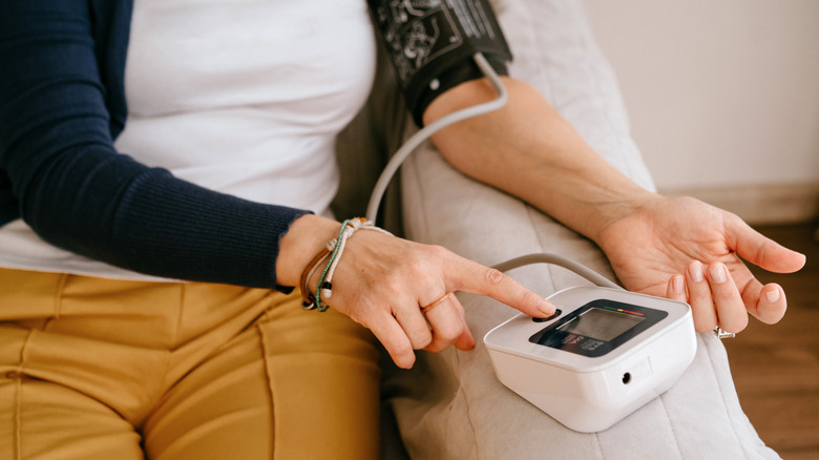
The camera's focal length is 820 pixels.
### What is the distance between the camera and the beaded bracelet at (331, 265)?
0.553 m.

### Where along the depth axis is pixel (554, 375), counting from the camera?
0.463 m.

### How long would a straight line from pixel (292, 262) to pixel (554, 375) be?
0.206 m.

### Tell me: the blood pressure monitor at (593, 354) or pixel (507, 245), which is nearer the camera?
The blood pressure monitor at (593, 354).

